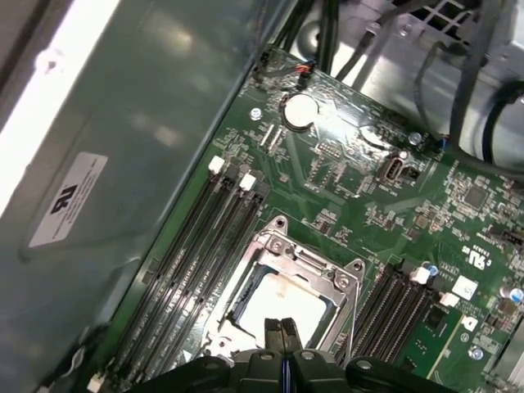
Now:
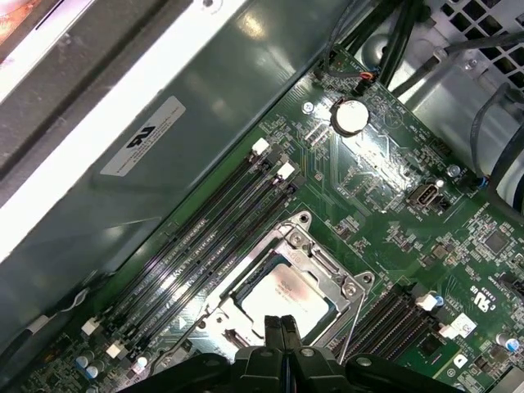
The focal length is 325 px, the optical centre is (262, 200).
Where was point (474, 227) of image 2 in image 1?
[450, 188]
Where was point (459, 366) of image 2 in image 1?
[471, 329]
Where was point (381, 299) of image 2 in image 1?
[377, 282]
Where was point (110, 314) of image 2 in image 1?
[114, 366]
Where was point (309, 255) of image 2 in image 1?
[294, 258]
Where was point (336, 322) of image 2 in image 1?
[338, 316]
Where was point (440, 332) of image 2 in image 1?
[441, 301]
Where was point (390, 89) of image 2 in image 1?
[333, 74]
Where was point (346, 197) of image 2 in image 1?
[316, 191]
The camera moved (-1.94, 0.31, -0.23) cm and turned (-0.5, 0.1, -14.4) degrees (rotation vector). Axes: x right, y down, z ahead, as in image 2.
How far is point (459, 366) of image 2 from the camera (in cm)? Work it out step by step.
Same point in image 1: (471, 329)
Lens distortion: small
Without the rotation = (471, 329) rotated by (0.5, -0.1, 14.4) degrees = (431, 373)
Parallax in x = 431 - 459 = -28 px
Pixels from centre = 431 - 262 = 169 px
Depth = (focal length · move right - pixels from centre · move ahead) / parallax = (325 · (-1.94) - 169 · (-0.23)) / (-28) = (-630.5 - (-38.87)) / (-28) = -591.63 / (-28) = 21.1 cm
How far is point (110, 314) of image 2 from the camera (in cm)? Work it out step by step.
Same point in image 1: (114, 366)
Lens distortion: small
Without the rotation = (114, 366) rotated by (0.5, -0.1, 14.4) degrees = (78, 321)
Parallax in x = 78 - 110 = -32 px
Pixels from centre = 78 - 262 = -184 px
Depth = (focal length · move right - pixels from centre · move ahead) / parallax = (325 · (-1.94) - (-184) · (-0.23)) / (-32) = (-630.5 - 42.32) / (-32) = -672.82 / (-32) = 21.0 cm
